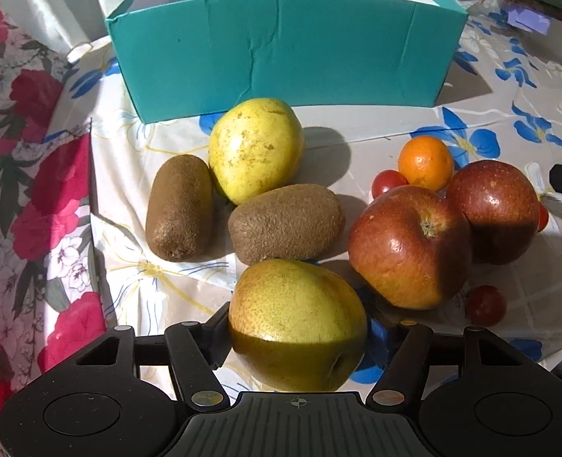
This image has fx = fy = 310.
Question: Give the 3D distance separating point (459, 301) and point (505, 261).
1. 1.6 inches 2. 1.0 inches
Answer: 1

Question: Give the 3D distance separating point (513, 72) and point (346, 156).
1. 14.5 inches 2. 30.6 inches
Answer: 1

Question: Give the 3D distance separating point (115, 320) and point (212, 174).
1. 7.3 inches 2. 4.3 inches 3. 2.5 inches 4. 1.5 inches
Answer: 2

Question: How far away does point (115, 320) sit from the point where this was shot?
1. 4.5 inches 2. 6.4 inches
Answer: 2

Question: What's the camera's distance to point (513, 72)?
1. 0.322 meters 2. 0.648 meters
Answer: 1

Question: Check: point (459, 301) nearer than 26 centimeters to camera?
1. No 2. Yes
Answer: 2

